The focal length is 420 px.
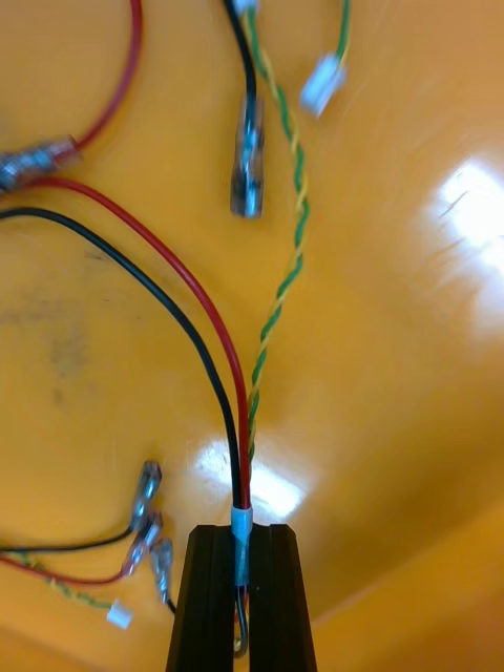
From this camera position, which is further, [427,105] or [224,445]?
[224,445]

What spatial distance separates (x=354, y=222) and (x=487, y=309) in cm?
4.0

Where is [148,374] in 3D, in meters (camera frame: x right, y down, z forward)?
(-0.025, 0.010, 0.109)

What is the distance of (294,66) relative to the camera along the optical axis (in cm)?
7.8

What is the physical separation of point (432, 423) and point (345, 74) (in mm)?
90

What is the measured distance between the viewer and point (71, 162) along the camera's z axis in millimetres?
86

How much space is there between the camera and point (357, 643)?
142 millimetres

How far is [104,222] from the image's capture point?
0.09 meters

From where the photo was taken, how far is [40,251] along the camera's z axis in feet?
0.31

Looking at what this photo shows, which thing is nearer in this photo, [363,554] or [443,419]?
[443,419]

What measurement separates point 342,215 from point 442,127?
2.5cm

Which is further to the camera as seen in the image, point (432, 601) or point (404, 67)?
point (432, 601)

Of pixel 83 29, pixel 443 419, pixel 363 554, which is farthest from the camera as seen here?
pixel 363 554

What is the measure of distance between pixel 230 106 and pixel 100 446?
0.311 ft

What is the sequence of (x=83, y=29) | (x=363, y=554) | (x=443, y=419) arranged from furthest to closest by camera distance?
1. (x=363, y=554)
2. (x=443, y=419)
3. (x=83, y=29)

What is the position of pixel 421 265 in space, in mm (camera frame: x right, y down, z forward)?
(41, -16, 95)

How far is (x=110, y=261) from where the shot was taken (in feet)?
0.31

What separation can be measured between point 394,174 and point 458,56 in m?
0.02

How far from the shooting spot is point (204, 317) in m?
0.10

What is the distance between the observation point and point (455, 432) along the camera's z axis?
117 millimetres

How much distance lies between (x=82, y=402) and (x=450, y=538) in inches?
4.90

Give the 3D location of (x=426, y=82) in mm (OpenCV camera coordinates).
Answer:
(35, -49, 79)

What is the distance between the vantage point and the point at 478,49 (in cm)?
7.7
